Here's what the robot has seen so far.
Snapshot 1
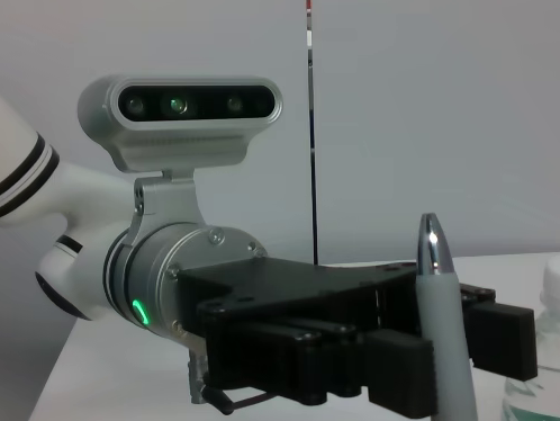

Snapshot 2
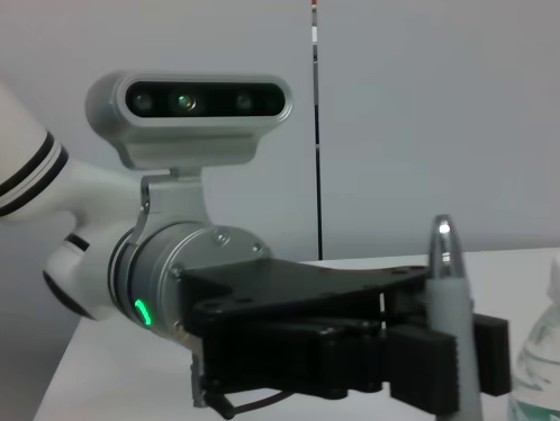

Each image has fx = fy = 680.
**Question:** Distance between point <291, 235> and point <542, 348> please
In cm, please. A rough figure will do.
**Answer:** 46 centimeters.

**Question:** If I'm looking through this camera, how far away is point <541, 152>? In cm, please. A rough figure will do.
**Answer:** 73 centimeters.

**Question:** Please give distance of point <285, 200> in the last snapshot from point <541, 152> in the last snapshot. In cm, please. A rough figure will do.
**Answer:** 28 centimeters.

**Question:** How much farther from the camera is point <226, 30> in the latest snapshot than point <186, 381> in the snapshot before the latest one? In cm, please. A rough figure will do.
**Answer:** 14 centimeters.

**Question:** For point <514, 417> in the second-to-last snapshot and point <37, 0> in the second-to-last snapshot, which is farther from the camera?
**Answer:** Point <37, 0> in the second-to-last snapshot.

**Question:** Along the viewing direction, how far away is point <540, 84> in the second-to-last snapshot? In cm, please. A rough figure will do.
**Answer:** 71 centimeters.

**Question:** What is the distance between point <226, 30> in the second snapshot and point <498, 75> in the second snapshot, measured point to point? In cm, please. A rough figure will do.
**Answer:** 28 centimeters.

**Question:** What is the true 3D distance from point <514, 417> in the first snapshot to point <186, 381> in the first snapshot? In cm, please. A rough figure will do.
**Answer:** 29 centimeters.

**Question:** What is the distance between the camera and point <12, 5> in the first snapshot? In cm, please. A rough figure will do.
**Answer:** 67 centimeters.

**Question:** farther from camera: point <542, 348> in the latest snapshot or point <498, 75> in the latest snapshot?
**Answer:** Point <498, 75> in the latest snapshot.

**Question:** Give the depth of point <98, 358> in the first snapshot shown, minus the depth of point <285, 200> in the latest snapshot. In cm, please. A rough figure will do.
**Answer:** -17 centimeters.

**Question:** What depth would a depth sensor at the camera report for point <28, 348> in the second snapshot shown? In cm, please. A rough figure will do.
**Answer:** 79 centimeters.

